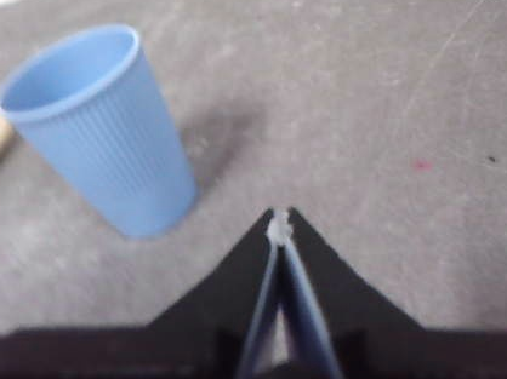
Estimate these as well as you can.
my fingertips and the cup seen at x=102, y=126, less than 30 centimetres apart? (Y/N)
Y.
